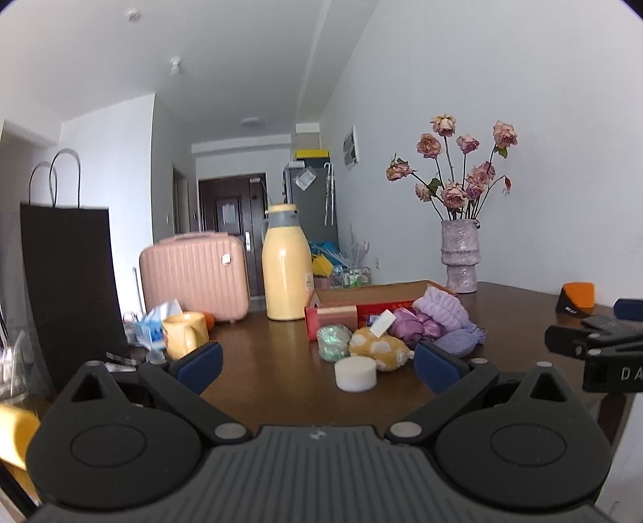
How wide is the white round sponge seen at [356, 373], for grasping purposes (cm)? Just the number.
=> 5.7
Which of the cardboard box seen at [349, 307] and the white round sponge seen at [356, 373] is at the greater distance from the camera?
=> cardboard box
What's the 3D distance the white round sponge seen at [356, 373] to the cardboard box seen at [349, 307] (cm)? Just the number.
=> 15.4
